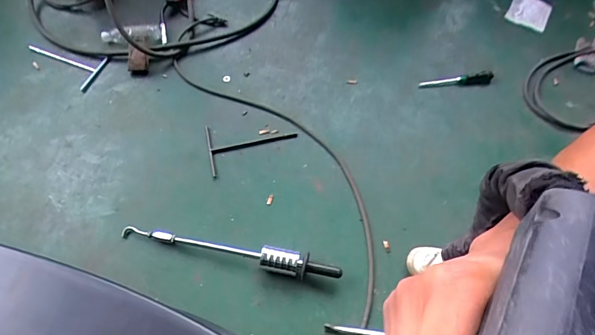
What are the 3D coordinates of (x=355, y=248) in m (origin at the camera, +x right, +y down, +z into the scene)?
(0.165, 0.231, 1.080)

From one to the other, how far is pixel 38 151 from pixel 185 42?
0.73 metres

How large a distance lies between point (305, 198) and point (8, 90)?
1.25 meters

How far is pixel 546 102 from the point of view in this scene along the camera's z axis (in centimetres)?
130.1

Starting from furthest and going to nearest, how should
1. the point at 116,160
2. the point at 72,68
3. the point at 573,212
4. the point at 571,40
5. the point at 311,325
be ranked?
1. the point at 72,68
2. the point at 571,40
3. the point at 116,160
4. the point at 311,325
5. the point at 573,212

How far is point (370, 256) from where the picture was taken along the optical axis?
1074mm

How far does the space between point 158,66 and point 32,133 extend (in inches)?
19.83

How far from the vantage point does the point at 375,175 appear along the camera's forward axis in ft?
3.93

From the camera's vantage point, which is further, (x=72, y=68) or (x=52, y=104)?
(x=72, y=68)

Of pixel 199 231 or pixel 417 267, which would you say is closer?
pixel 417 267

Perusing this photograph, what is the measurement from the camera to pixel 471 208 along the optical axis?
112.6 centimetres

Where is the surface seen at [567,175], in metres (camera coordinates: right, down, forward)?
(0.137, 0.004, 0.192)

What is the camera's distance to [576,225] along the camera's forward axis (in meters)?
0.15

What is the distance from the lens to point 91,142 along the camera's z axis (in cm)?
130.7

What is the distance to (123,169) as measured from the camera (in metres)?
1.23

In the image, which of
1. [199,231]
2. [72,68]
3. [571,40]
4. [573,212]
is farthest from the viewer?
[72,68]

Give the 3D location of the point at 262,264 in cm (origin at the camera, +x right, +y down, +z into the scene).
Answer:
(-9.5, 26.3, 102.9)

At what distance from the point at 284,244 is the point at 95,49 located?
1192 mm

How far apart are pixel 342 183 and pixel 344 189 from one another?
2.0cm

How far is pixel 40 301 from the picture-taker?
1.220 ft

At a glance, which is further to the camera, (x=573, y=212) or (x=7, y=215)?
(x=7, y=215)

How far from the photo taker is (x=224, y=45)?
166.8 centimetres

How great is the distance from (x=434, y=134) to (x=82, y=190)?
3.798 ft
